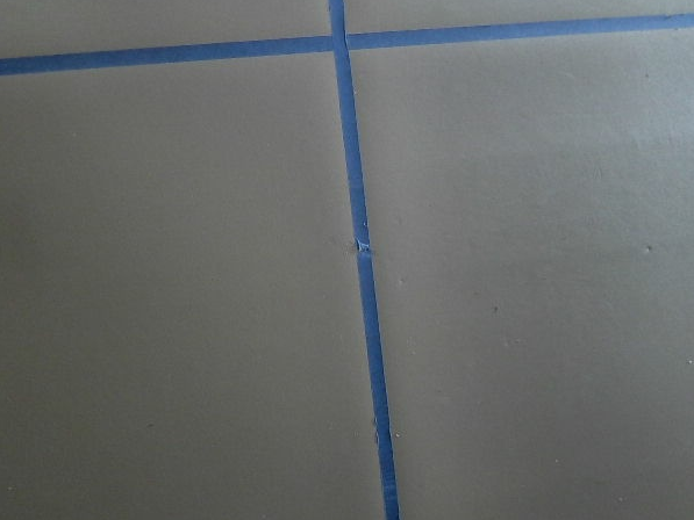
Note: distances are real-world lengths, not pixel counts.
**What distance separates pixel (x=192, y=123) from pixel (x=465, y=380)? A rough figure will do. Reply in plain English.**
0.25 meters

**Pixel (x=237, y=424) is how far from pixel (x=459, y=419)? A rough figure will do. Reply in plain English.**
approx 0.15 meters

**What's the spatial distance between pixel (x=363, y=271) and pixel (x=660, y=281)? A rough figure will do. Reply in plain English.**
Around 0.22 meters, point to point.

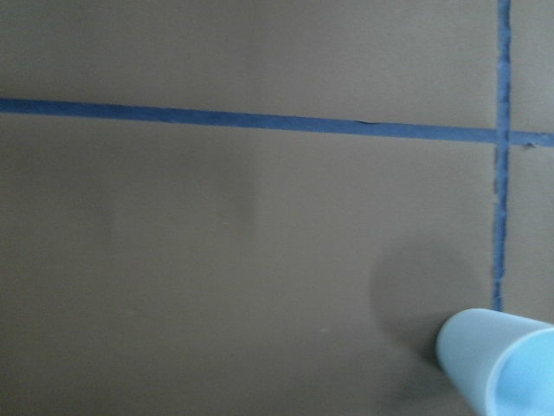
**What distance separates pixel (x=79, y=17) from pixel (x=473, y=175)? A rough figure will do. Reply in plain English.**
0.29 meters

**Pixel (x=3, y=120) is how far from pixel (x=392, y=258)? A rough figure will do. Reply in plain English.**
approx 0.27 meters

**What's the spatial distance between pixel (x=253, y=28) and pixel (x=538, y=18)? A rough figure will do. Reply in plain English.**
Around 0.20 meters, point to point.

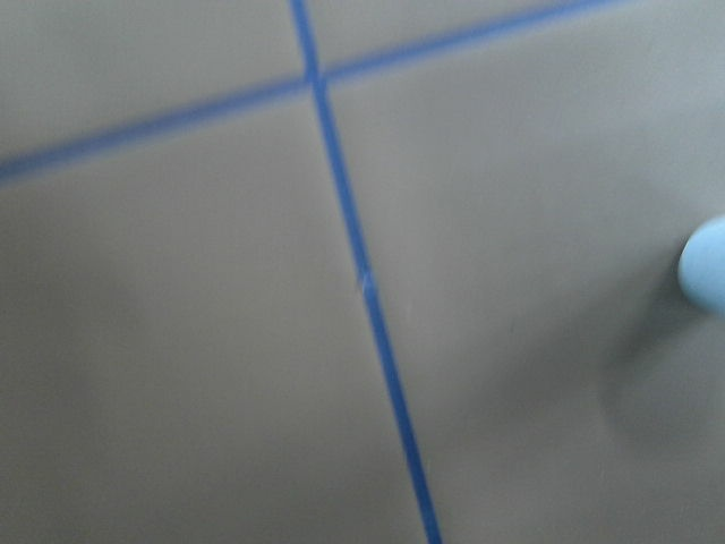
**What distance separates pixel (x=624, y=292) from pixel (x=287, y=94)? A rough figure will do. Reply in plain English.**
0.26 meters

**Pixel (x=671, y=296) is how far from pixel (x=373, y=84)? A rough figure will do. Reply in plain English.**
approx 0.24 meters

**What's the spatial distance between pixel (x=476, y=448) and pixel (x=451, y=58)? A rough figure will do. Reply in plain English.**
Around 0.26 meters, point to point.

